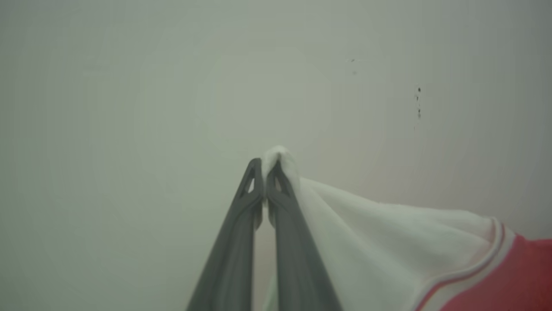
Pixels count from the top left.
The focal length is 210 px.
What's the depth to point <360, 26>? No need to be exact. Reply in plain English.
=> 16 inches or so.
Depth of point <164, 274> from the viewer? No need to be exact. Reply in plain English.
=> Depth: 10 inches.
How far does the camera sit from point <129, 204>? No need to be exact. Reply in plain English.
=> 10 inches from the camera.
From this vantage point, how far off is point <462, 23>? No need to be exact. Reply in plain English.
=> It's roughly 16 inches from the lens.
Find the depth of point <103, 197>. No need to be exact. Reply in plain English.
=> About 10 inches.
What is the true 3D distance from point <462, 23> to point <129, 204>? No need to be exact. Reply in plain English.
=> Estimated: 26 inches.
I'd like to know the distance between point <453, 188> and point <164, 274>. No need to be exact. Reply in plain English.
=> They're about 15 inches apart.
